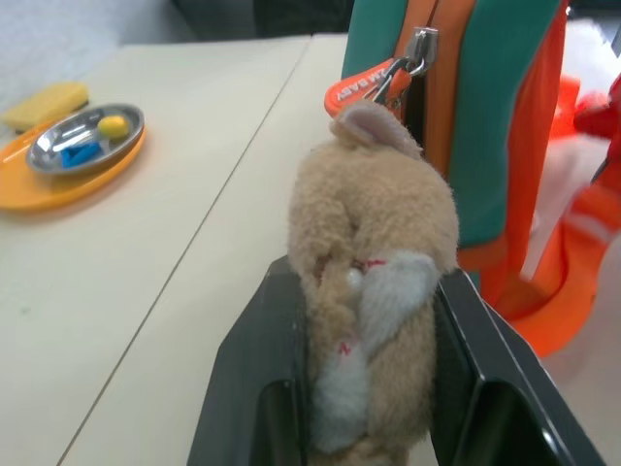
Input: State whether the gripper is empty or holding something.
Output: holding a plush toy
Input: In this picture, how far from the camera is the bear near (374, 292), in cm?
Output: I'd say 6.4 cm.
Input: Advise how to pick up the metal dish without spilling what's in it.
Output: Grip it by the rim and keep it level so the small blue and yellow items stay inside.
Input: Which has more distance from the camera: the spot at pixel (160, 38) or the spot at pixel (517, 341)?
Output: It would be the spot at pixel (160, 38).
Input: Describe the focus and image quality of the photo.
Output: The photo is somewhat soft and grainy, with the background blurrier than the plush toy.
